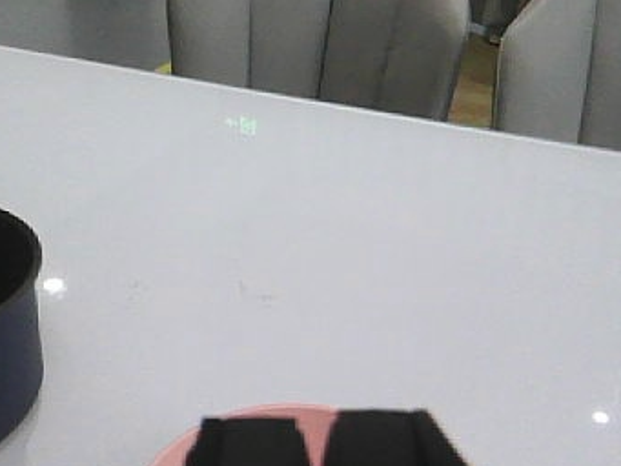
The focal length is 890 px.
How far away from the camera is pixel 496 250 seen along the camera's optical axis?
681mm

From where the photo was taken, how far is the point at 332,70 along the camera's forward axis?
1.284m

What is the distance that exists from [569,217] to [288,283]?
25.4 centimetres

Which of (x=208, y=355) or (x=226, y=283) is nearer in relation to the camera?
(x=208, y=355)

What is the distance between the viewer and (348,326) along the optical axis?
0.586 m

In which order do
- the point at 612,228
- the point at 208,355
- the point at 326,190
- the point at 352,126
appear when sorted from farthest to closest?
the point at 352,126 > the point at 326,190 > the point at 612,228 > the point at 208,355

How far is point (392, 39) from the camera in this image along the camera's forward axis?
1.219 m

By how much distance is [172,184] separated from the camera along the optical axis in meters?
0.773

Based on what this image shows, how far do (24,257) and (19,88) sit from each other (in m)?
0.547

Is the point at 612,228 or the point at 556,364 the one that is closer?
the point at 556,364

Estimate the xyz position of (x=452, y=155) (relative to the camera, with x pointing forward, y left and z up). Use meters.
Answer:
(0.841, -0.134, 0.073)

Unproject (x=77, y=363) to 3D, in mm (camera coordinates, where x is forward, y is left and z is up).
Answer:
(539, 141, -79)

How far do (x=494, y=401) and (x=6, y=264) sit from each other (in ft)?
0.966

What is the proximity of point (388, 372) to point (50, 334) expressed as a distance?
0.215 metres

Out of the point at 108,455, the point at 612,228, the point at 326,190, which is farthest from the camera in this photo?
the point at 326,190

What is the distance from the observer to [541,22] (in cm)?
110.6

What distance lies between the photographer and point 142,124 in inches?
35.28

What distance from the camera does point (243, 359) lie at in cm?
54.9

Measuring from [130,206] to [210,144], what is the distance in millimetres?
145

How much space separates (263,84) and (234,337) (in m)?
0.778

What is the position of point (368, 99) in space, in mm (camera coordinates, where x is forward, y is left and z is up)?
(1261, -82, 189)

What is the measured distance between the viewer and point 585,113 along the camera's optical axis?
1154mm

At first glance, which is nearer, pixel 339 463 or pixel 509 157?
pixel 339 463
